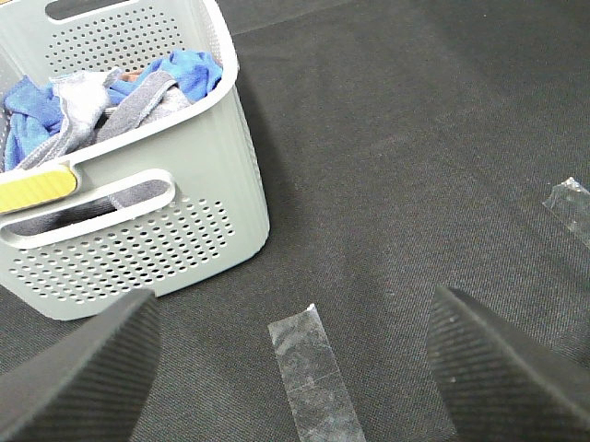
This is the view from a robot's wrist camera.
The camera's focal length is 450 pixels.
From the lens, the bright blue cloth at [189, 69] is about 50.7 cm away.
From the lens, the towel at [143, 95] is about 39.7 cm away.
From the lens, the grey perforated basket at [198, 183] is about 33.1 cm away.
